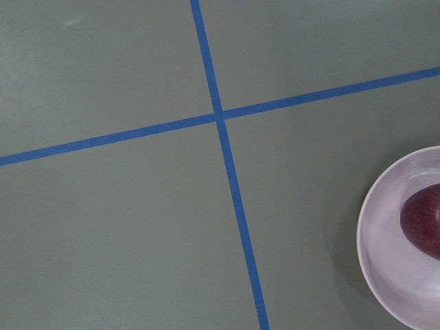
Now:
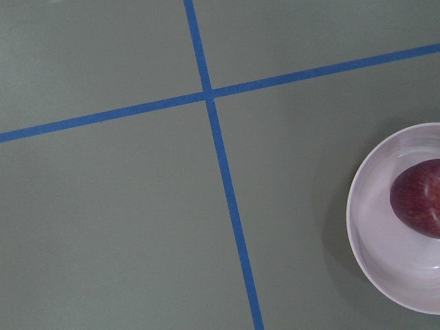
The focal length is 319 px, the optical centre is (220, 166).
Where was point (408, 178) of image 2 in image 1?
[419, 202]
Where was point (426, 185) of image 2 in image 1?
[437, 211]
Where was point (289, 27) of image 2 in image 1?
[299, 49]
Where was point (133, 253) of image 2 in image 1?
[144, 273]
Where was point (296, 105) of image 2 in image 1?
[306, 126]
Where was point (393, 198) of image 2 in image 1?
[404, 220]
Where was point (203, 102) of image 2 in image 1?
[214, 123]
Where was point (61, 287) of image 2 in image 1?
[73, 307]
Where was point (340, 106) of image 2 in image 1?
[350, 128]
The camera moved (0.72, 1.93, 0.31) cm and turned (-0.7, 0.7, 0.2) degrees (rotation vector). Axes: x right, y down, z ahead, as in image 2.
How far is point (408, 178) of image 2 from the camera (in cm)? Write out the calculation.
Same point in image 1: (419, 202)
Lens distortion: small
Without the rotation = (419, 202) rotated by (0.7, -0.7, -0.2) degrees = (413, 197)
Shift in y = 197 − 178 = 19 px
Pixels from centre = 197 − 166 = 31 px
Depth = (focal length × move down − pixels from centre × move ahead) ÷ shift = (319 × 1.93 − 31 × 0.31) ÷ 19 = (615.67 − 9.61) ÷ 19 = 606.06 ÷ 19 = 31.9 cm
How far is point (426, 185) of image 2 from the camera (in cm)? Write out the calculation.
Same point in image 1: (437, 211)
Lens distortion: small
Without the rotation = (437, 211) rotated by (0.7, -0.7, -0.2) degrees = (431, 206)
Shift in y = 206 − 185 = 21 px
Pixels from centre = 206 − 166 = 40 px
Depth = (focal length × move down − pixels from centre × move ahead) ÷ shift = (319 × 1.93 − 40 × 0.31) ÷ 21 = (615.67 − 12.4) ÷ 21 = 603.27 ÷ 21 = 28.7 cm
